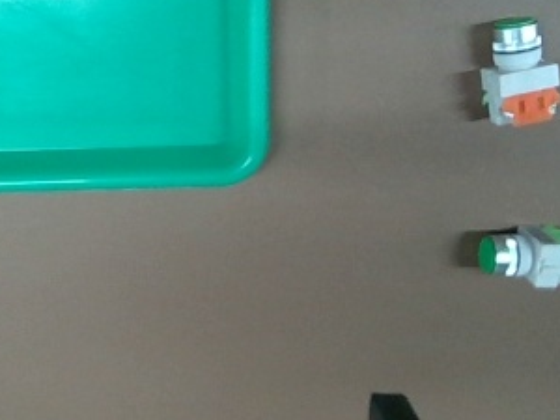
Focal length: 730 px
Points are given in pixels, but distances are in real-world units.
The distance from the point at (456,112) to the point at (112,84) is 223 mm.
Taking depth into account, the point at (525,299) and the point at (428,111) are 160 mm apart.
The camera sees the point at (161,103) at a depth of 450 mm.
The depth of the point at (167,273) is 492 mm.
